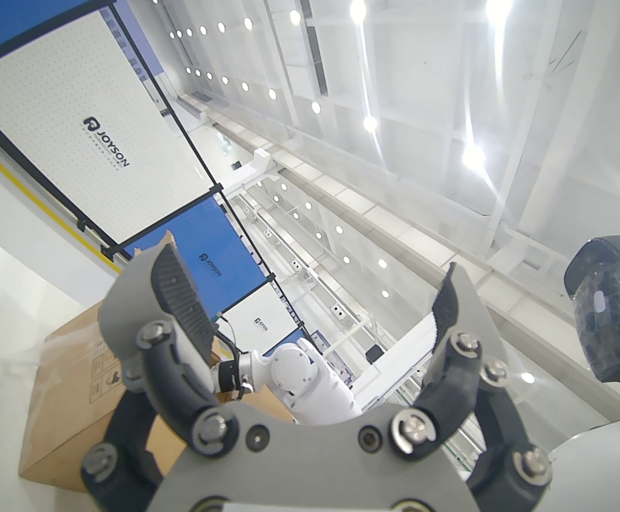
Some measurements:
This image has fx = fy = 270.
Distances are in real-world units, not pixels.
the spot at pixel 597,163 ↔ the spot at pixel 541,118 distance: 86 centimetres
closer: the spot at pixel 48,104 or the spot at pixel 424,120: the spot at pixel 48,104
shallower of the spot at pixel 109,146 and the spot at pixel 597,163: the spot at pixel 109,146
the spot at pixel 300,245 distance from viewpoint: 808 centimetres
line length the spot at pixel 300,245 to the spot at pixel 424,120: 476 centimetres
